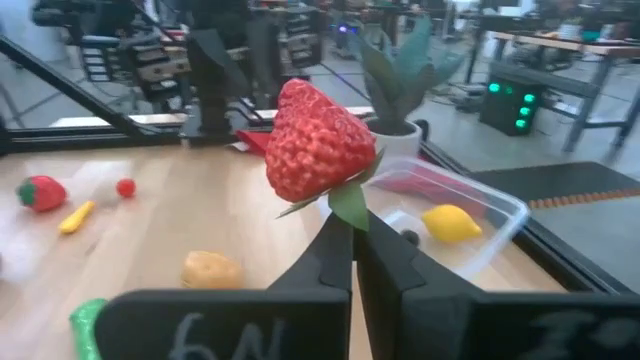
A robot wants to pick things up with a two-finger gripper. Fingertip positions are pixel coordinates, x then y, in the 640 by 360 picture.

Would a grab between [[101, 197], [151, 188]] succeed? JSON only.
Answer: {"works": true}

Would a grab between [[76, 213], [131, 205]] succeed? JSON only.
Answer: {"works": false, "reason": "misses"}

